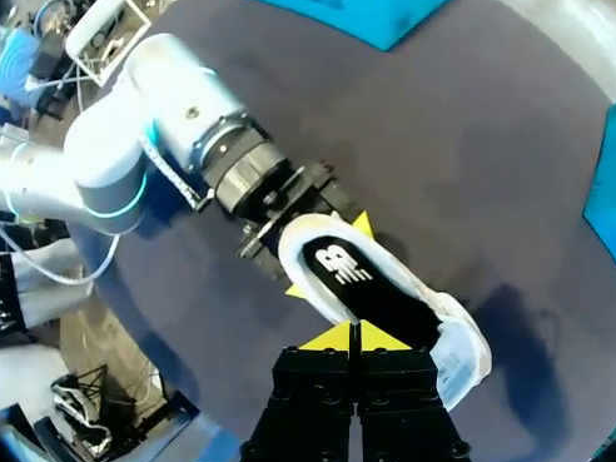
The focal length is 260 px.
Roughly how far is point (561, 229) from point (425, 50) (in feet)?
1.139

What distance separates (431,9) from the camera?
288mm

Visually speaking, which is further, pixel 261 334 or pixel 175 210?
pixel 175 210

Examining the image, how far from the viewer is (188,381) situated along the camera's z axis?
0.358m

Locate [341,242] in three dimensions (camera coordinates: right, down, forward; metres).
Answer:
(0.034, 0.012, 0.273)

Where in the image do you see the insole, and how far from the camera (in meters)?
(342, 267), 0.276 meters

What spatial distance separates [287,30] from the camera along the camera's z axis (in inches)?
13.69

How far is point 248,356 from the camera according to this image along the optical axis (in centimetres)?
33.7

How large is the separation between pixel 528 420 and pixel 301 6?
816 mm

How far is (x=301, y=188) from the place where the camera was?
0.858 ft

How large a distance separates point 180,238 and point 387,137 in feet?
1.062

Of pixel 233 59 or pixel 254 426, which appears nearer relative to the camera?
pixel 254 426

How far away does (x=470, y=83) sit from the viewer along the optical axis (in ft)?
0.947

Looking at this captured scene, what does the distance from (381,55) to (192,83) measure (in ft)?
0.872

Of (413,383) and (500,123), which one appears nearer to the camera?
(413,383)

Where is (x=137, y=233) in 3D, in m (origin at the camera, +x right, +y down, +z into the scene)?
(-0.296, 0.006, 0.384)

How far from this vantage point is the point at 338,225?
0.746 feet

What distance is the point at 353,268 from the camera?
27.2 cm
